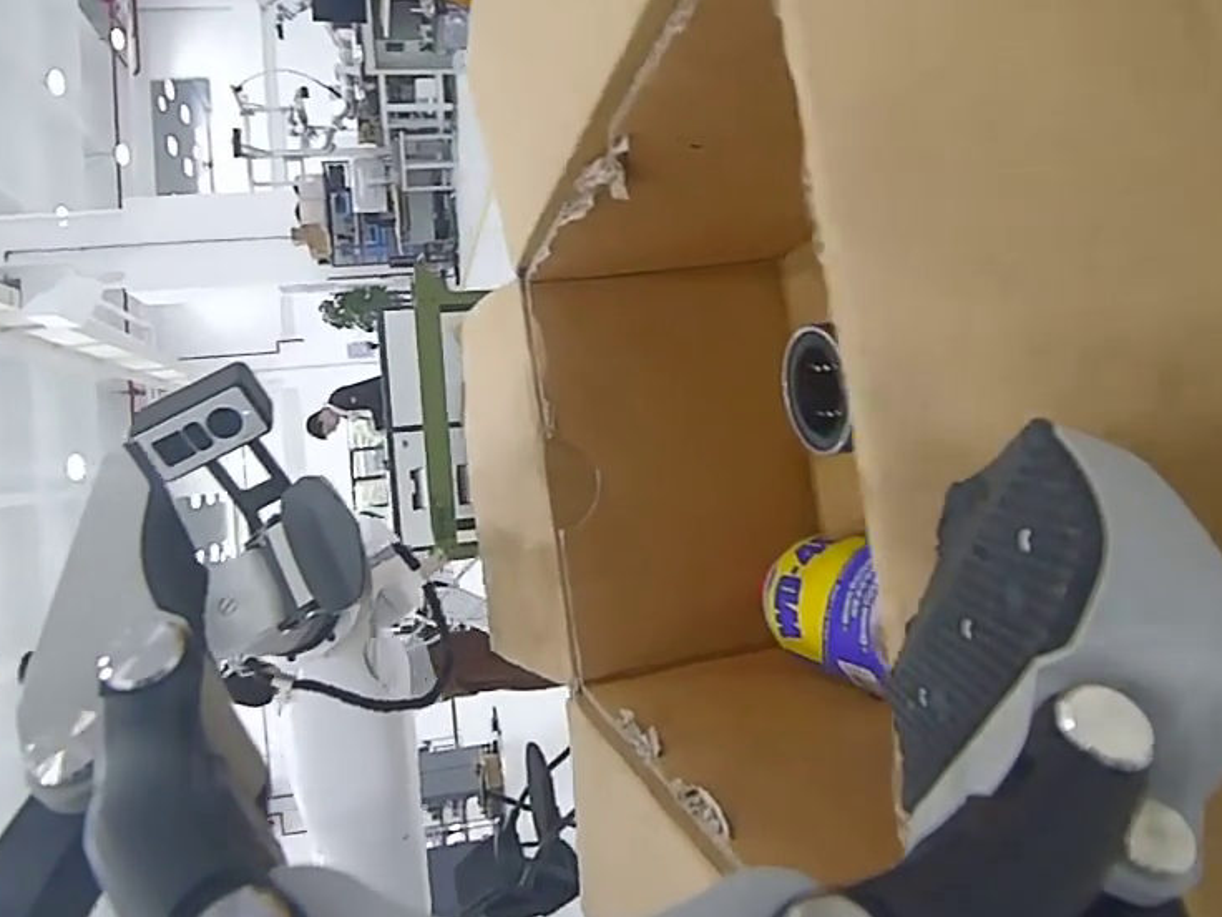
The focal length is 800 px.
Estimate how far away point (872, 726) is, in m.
0.305
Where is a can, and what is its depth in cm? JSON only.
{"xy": [817, 593], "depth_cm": 34.0}
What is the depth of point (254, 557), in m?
0.370
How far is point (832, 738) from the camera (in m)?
0.301
